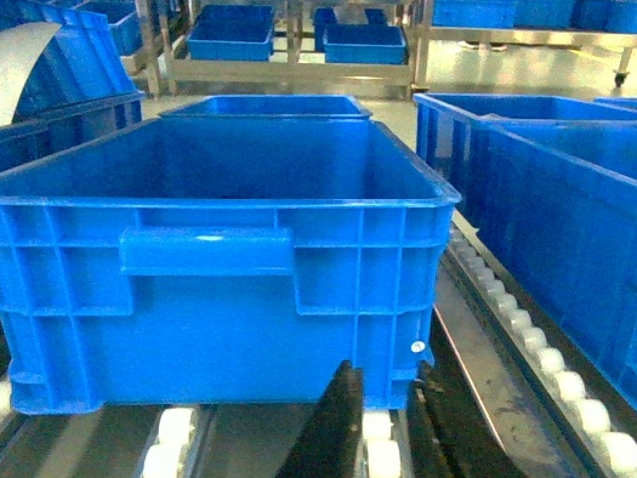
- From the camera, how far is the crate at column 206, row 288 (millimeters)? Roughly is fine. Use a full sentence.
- The camera is separated from the crate at column 206, row 288 by 325 mm.
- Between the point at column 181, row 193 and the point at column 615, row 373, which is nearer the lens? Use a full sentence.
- Between the point at column 181, row 193 and the point at column 615, row 373, the nearer to the camera turns out to be the point at column 615, row 373.
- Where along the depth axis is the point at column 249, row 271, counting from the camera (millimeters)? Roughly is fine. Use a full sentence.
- The distance between the lens and the point at column 249, row 271 is 303 mm.
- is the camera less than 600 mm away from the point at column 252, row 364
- Yes.
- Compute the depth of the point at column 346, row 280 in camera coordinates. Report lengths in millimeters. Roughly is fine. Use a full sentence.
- Relative to the camera, the point at column 346, row 280 sits at a depth of 325 mm.
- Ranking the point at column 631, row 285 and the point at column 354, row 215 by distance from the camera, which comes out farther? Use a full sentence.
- Of the point at column 631, row 285 and the point at column 354, row 215, the camera is farther from the point at column 631, row 285.
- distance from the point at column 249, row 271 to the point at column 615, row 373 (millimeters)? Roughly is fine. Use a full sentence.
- The straight-line distance between the point at column 249, row 271 and the point at column 615, row 373 is 308 mm.
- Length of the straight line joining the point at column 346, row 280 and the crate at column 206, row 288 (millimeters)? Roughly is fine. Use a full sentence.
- The estimated distance from the crate at column 206, row 288 to the point at column 346, row 280 is 92 mm.
